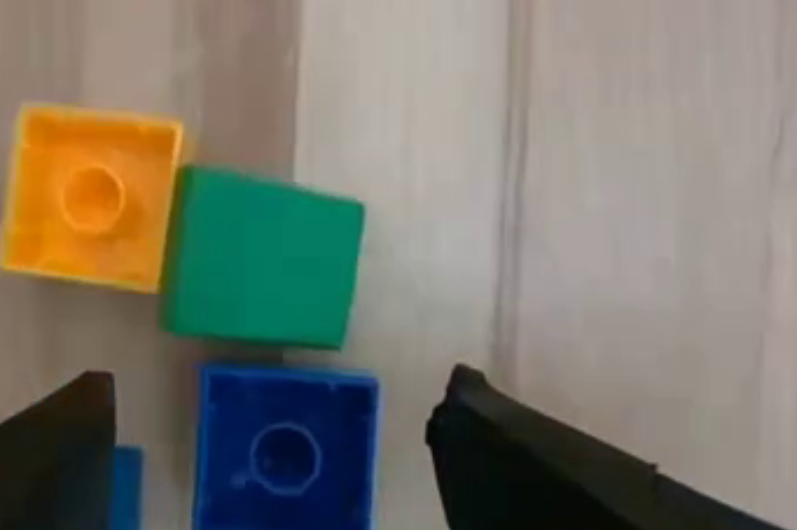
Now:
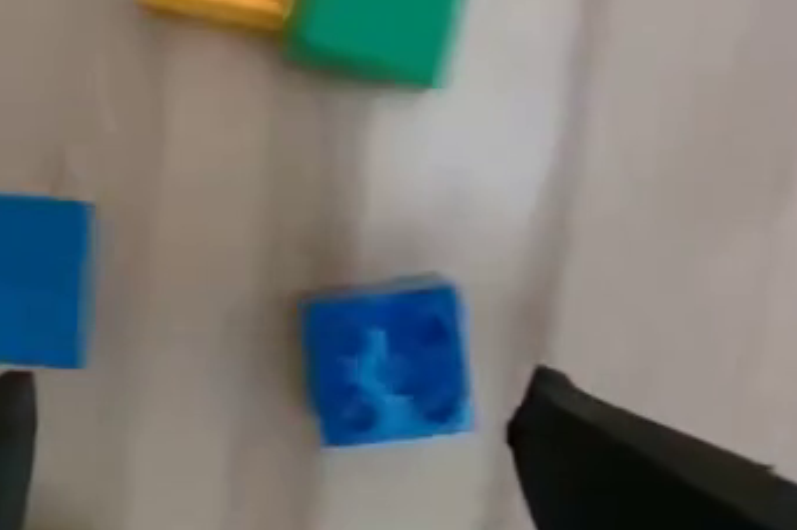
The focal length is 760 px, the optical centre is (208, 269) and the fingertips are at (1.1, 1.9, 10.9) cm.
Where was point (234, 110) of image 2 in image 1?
[131, 375]
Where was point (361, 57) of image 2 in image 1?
[249, 337]
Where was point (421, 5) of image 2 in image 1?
[315, 273]
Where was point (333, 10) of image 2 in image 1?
[208, 292]
